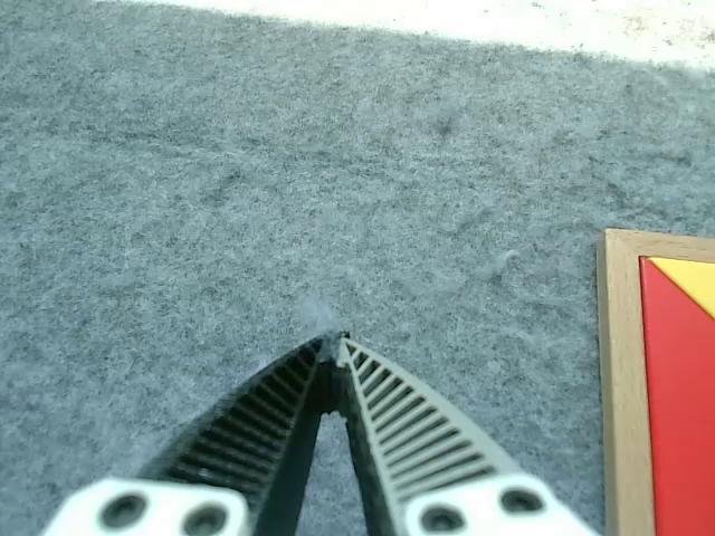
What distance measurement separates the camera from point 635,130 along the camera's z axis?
196 millimetres

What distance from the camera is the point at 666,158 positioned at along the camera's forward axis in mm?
190

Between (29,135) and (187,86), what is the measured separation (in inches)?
2.76

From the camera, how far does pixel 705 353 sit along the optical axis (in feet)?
0.495

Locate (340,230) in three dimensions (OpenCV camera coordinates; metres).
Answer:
(-0.006, -0.015, 0.187)

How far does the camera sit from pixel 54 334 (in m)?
0.179

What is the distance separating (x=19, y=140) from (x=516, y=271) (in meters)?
0.212

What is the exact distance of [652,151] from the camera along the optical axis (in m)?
0.191

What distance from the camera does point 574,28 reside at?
8.63 inches

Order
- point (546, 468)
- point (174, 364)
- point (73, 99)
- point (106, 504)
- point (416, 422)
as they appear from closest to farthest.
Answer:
point (106, 504) < point (416, 422) < point (546, 468) < point (174, 364) < point (73, 99)

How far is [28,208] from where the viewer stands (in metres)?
0.202

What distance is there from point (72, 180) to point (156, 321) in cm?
7.6

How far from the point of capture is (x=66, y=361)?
0.574 feet

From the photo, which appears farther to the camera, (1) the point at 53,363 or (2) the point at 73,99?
(2) the point at 73,99

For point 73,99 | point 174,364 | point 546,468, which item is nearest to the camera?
point 546,468

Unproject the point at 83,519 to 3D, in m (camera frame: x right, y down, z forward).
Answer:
(-0.038, 0.034, 0.069)

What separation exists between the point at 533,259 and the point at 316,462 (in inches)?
3.92

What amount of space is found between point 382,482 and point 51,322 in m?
0.152

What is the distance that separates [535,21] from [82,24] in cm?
21.0

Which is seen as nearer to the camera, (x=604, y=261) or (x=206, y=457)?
(x=206, y=457)

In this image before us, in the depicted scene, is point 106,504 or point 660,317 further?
point 660,317

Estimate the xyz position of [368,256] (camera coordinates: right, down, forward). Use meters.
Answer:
(0.004, -0.005, 0.182)

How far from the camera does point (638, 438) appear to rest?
14.4 centimetres
